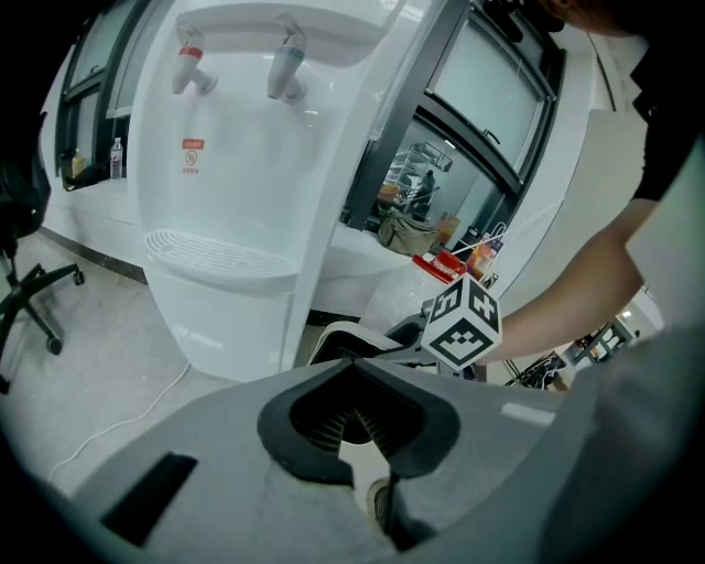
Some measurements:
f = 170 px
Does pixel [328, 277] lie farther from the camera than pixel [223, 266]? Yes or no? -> yes
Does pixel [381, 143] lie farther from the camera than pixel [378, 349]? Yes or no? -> yes
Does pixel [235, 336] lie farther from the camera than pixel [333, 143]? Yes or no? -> yes
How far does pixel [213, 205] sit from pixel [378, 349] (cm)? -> 32.4 centimetres
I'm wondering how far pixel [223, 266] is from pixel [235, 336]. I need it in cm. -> 17.5 centimetres
